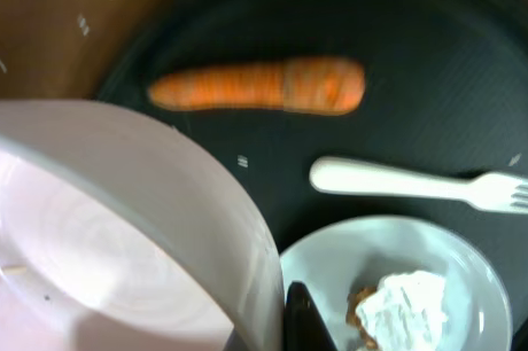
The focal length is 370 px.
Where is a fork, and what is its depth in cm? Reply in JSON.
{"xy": [502, 193], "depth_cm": 25.3}
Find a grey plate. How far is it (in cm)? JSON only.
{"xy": [369, 248], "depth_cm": 25.5}
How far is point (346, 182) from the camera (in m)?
0.249
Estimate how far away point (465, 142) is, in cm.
24.9
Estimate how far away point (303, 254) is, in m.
0.256
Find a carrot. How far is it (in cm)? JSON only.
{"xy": [315, 85], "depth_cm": 21.1}
